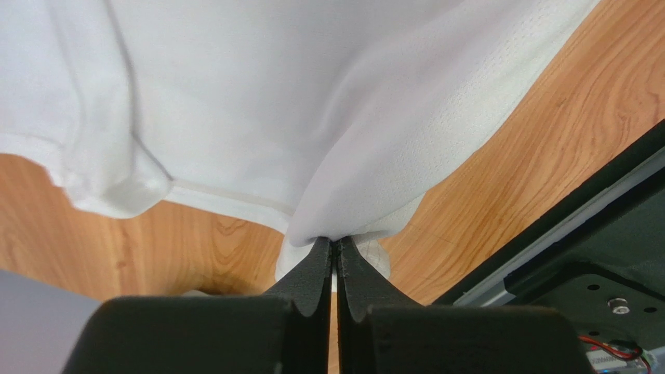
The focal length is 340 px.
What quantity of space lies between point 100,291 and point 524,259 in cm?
42.1

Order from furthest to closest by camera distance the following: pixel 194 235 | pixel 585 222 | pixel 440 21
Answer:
1. pixel 194 235
2. pixel 585 222
3. pixel 440 21

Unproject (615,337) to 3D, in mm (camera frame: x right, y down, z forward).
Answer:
(193, 102, 232)

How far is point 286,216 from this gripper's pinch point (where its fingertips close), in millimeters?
81

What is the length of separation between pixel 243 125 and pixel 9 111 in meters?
0.151

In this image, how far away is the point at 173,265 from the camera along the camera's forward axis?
11.81 inches

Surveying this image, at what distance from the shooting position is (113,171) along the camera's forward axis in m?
0.202

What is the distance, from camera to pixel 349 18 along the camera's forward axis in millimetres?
134

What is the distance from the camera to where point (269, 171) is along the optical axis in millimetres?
200

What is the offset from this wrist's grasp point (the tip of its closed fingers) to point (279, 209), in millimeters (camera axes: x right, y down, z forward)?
(-37, -7, 71)

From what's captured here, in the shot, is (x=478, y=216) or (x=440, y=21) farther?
(x=478, y=216)

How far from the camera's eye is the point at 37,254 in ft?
1.112

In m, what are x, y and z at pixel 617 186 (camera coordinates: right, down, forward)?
(0.138, -0.002, 0.164)

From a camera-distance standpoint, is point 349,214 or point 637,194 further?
point 637,194

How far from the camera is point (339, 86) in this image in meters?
0.155

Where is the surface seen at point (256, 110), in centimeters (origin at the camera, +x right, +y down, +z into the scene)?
(-4.1, -4.1, 17.3)

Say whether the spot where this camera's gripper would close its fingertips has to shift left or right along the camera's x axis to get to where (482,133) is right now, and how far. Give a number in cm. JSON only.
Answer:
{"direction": "right", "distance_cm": 6.4}

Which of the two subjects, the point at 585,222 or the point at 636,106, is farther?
the point at 585,222

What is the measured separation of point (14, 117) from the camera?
204 mm

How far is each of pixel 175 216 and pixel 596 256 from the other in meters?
0.275

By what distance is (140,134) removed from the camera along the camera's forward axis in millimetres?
198

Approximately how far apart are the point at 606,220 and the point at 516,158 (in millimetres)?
66

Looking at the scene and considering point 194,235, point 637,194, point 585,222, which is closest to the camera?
point 637,194

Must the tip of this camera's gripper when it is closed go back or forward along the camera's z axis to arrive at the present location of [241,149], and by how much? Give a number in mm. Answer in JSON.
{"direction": "forward", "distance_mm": 43}

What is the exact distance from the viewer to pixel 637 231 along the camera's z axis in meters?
0.175

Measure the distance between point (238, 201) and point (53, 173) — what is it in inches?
4.84

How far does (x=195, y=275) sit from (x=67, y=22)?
0.697ft
